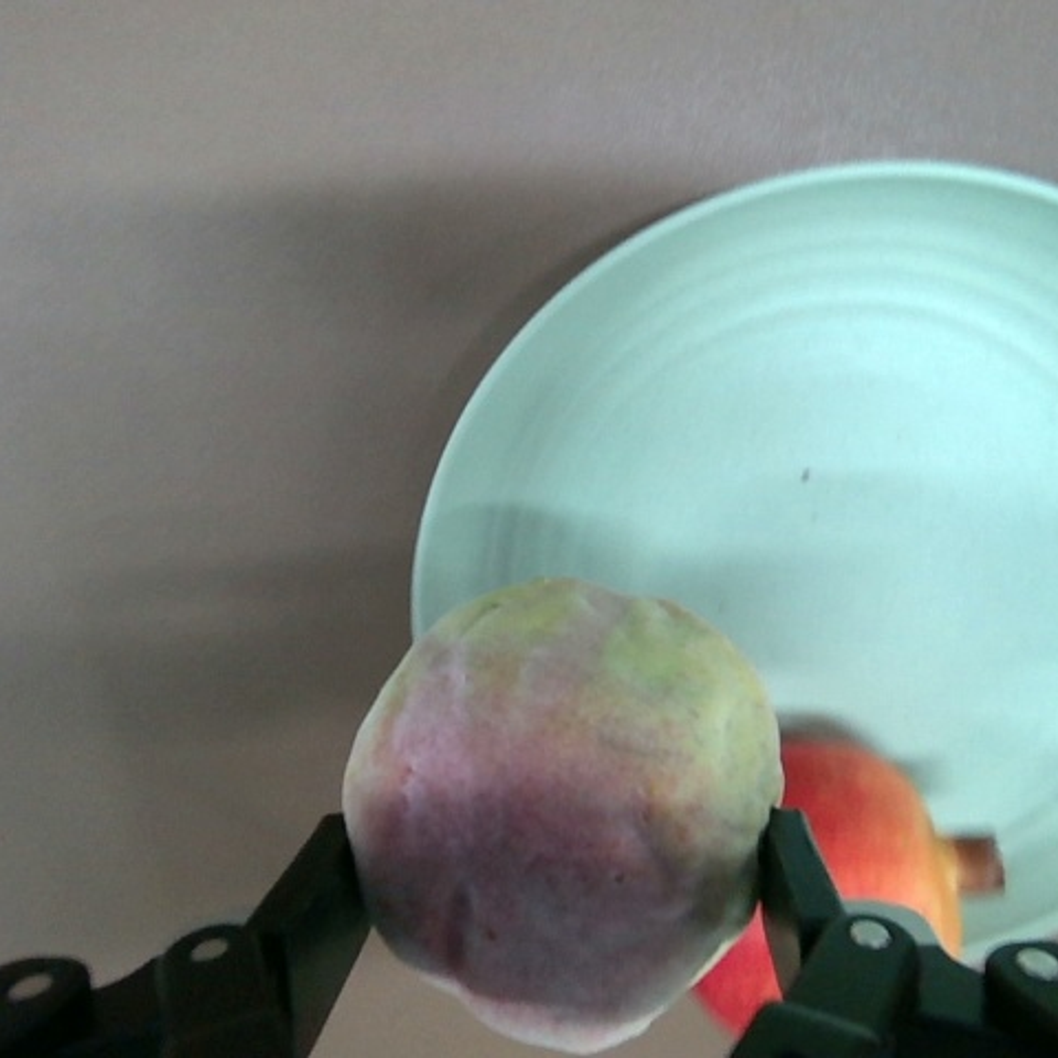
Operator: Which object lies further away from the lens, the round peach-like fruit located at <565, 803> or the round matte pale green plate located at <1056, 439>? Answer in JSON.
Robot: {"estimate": "round matte pale green plate"}
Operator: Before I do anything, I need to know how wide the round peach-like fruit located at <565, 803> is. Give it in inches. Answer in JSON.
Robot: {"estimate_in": 2.7}
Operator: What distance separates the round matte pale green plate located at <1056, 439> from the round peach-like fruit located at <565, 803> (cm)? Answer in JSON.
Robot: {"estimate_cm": 16.1}
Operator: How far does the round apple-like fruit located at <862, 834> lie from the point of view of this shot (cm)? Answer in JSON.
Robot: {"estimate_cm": 20.4}
